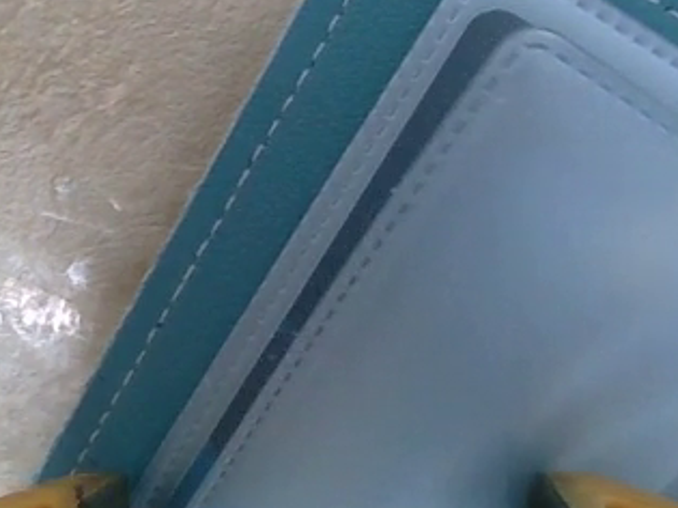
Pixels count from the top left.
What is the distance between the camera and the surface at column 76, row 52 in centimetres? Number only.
9.0
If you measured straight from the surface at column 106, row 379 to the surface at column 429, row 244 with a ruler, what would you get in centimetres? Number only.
4.1
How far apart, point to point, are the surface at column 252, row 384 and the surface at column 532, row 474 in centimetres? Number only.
3.4
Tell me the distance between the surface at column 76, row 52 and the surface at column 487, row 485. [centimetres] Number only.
6.7
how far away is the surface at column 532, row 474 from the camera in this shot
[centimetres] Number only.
9.9
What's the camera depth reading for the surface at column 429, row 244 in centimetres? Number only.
9.2
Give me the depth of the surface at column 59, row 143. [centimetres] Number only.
9.3
